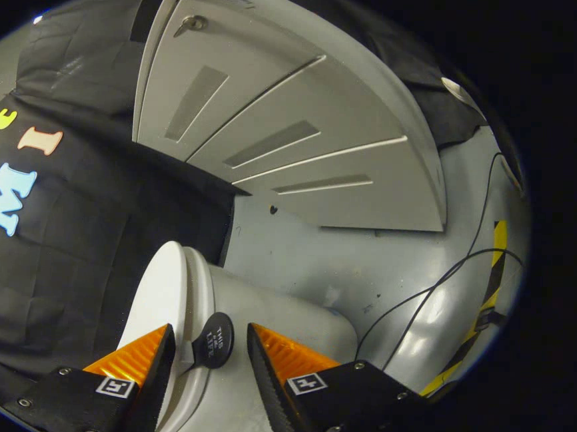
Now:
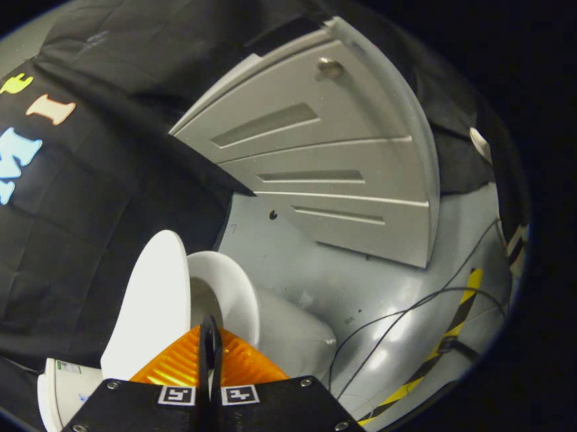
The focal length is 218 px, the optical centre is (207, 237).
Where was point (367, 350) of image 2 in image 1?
[394, 340]
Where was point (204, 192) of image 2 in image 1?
[206, 201]
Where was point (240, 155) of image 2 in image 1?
[197, 144]
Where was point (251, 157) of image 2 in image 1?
[206, 143]
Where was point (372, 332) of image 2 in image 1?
[397, 318]
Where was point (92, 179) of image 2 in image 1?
[90, 201]
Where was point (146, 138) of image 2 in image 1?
[135, 155]
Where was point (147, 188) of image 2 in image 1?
[145, 203]
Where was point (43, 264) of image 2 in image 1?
[55, 288]
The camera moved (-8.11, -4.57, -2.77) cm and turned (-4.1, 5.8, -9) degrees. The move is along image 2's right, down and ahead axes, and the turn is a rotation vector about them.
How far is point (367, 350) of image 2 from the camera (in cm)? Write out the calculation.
Same point in image 1: (394, 340)
Lens distortion: too large to triangulate
Depth ≈ 39.4 cm
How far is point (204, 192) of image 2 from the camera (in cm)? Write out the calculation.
Same point in image 1: (206, 201)
Lens distortion: too large to triangulate
Depth ≈ 122.1 cm
